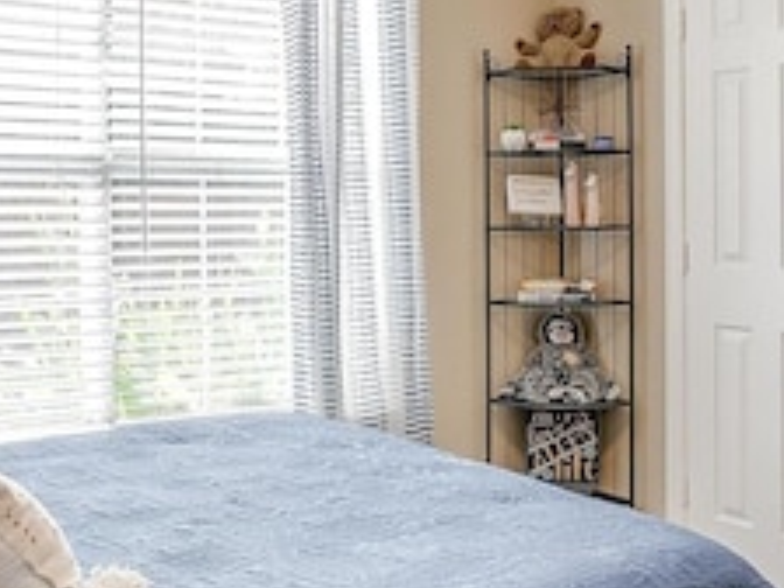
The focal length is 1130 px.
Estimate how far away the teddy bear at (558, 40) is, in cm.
403.5
